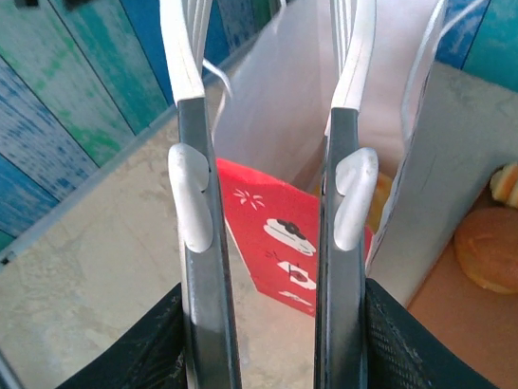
In the camera's view, shifting the gripper which way, right or left, would widen the sideways gap to the round bun?
1) left 2) right
1
Would the round bun appear on the left or right if this photo were shown unmirrored?
1) right 2) left
1
